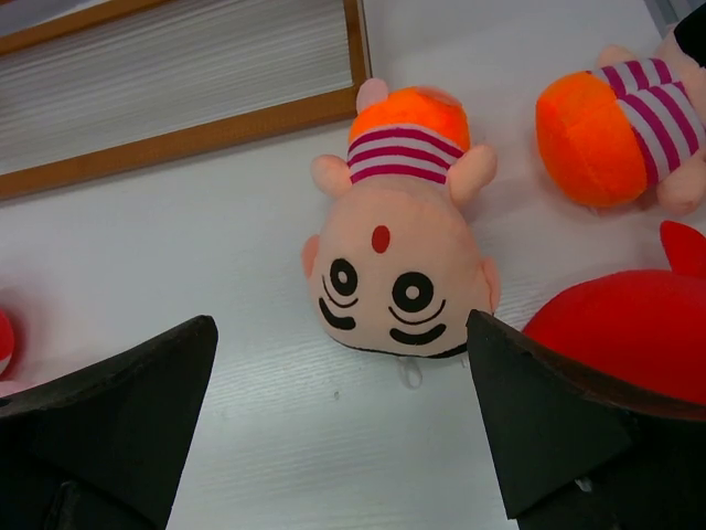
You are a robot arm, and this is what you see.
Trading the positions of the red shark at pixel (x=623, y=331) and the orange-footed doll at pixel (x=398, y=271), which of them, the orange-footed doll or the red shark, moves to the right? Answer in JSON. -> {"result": "the orange-footed doll"}
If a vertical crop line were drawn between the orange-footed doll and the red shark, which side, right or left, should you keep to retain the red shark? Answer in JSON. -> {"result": "right"}
